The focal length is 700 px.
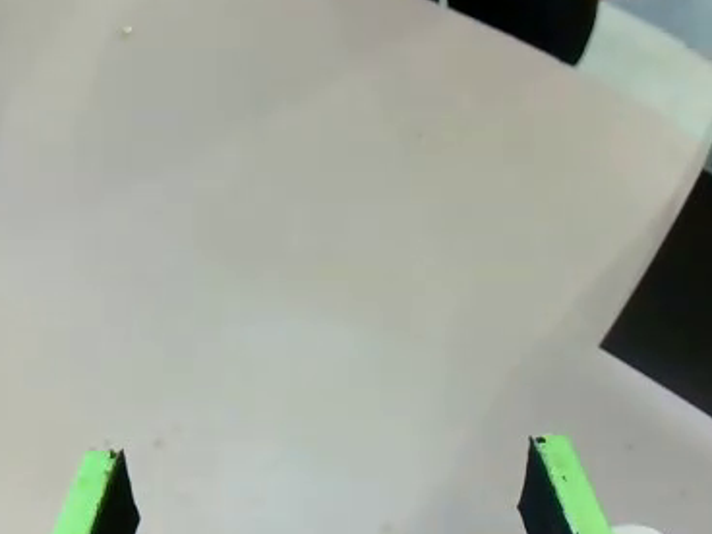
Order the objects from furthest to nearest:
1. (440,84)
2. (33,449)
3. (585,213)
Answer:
(440,84) > (585,213) > (33,449)

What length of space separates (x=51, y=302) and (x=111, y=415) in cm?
7.5

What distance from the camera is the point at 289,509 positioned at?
11.57 inches

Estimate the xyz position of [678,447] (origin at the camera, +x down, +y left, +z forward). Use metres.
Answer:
(0.081, -0.149, 0.294)

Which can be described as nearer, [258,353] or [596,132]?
[258,353]

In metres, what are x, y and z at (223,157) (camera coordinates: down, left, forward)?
(-0.061, 0.073, 0.383)

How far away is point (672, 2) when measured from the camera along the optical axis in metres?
1.520

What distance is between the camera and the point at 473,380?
31.7cm

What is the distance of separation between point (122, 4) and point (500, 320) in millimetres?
335

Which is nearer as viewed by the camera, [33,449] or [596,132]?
[33,449]

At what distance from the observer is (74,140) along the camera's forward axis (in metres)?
0.399

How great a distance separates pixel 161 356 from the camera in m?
0.331

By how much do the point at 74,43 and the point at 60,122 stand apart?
0.237ft

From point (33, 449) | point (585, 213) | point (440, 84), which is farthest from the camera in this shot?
point (440, 84)

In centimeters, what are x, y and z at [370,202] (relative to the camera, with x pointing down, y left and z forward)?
(-3.3, -0.8, 36.3)

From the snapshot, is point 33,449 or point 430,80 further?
point 430,80

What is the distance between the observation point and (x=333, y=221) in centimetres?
35.9

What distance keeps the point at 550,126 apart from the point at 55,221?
0.282 m

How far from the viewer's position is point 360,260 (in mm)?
349

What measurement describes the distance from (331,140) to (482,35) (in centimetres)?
12.0

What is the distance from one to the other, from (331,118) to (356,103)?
0.018 metres

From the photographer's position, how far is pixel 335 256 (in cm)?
35.0

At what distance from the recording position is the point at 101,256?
1.179ft
